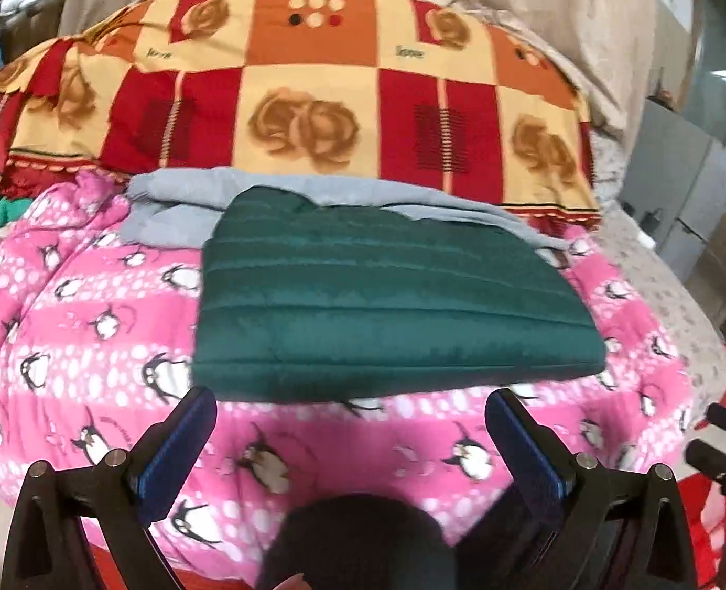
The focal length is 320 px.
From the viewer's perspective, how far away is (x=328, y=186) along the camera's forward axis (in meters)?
0.530

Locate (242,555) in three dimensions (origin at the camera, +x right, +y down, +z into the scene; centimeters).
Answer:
(-9.7, 21.5, 18.7)

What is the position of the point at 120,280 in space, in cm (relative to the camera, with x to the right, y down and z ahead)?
(-31.9, -2.2, 33.7)

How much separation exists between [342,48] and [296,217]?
431 millimetres

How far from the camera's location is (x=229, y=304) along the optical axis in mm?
241

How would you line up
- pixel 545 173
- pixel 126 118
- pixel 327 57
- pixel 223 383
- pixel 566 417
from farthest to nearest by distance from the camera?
pixel 545 173, pixel 327 57, pixel 126 118, pixel 566 417, pixel 223 383

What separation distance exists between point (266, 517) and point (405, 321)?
19.9 cm

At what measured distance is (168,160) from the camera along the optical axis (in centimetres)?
47.5

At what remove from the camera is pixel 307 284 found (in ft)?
0.846

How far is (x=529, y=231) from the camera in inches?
23.16

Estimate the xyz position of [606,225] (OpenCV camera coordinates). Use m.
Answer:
(0.673, -0.197, 0.687)

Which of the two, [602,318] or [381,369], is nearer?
[381,369]

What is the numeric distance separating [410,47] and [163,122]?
512 mm

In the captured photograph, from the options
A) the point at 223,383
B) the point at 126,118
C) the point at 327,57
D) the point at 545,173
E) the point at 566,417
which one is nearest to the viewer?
the point at 223,383

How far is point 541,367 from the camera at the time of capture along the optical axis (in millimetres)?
283

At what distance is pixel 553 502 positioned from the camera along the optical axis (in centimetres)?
5.8

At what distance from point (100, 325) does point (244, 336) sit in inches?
8.11

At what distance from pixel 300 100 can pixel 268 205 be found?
297 millimetres

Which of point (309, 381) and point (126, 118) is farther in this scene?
point (126, 118)

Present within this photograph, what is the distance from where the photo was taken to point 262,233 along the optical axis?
0.308 m

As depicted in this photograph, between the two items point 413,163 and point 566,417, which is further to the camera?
point 413,163

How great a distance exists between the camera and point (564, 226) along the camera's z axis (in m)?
0.608

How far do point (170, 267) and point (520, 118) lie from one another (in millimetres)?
733
